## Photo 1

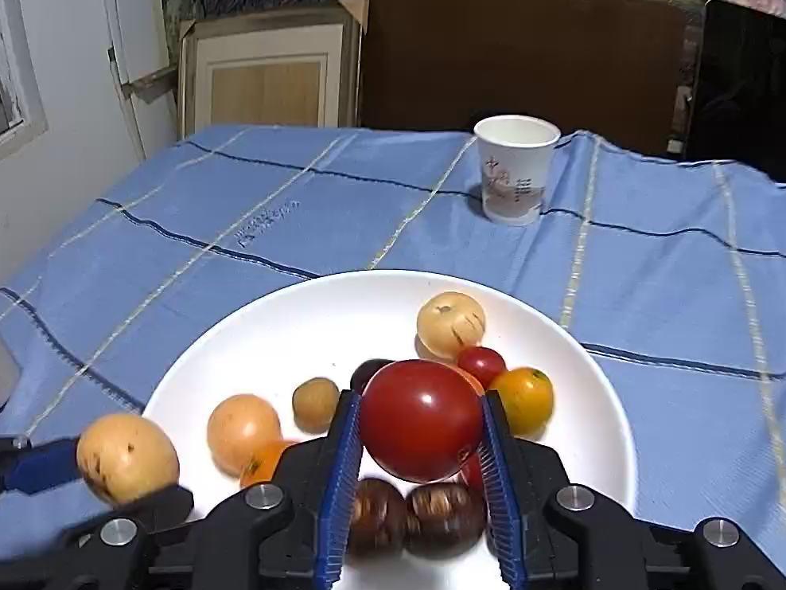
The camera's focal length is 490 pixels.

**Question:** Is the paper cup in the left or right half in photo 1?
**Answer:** right

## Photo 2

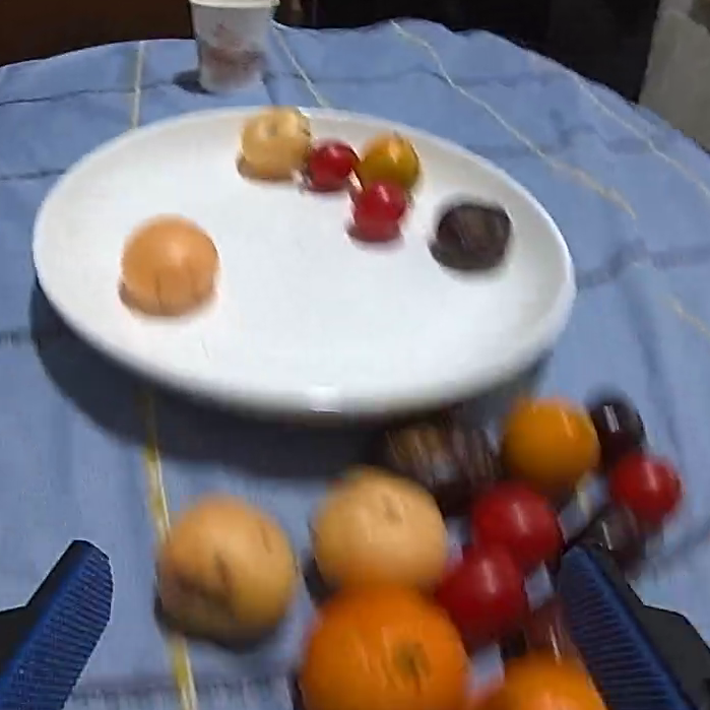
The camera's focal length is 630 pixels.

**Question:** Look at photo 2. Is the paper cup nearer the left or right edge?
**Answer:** left

